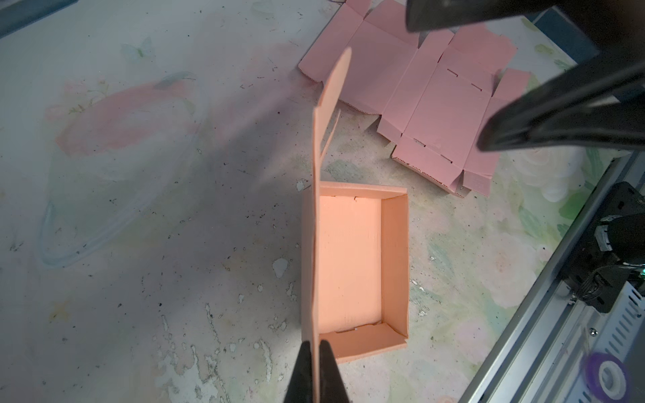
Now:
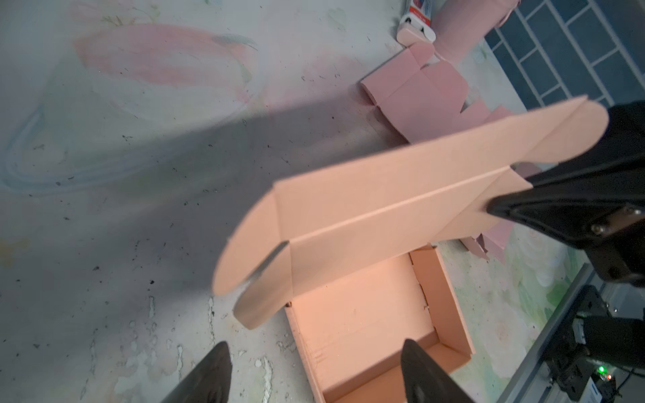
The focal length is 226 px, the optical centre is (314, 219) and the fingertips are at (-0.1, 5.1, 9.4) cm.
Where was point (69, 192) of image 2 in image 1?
[86, 256]
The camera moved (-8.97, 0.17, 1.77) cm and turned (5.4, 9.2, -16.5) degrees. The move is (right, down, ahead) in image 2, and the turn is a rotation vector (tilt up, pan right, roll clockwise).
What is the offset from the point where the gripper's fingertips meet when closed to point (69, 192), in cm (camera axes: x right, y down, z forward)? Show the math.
Same point in image 1: (86, 256)
Lens distortion: small
Corrected for the turn = (86, 256) rotated by (-5.4, -9.2, 16.5) degrees = (-9, 201)
Shift in x = -9 − 69 = -78 px
Pixels from centre = -9 − 314 = -323 px
Depth = (focal length × move right − pixels from centre × move ahead) ÷ shift = (226 × (-8.97) − (-323) × 1.77) ÷ (-78) = (-2027.22 − (-571.71)) ÷ (-78) = -1455.51 ÷ (-78) = 18.7 cm
Right of the camera = (x − centre x) × depth ÷ focal length = (69 − 314) × 18.7 ÷ 226 = -20.3 cm
Down from the camera = (y − centre y) × depth ÷ focal length = (192 − 219) × 18.7 ÷ 226 = -2.2 cm
From the fingertips = (right, down, depth) − fingertips = (-20.3, -2.2, 18.7) − (-0.1, 5.1, 9.4) = (-20.2, -7.3, 9.3) cm
If I closed now, would that point be between the fingertips? no
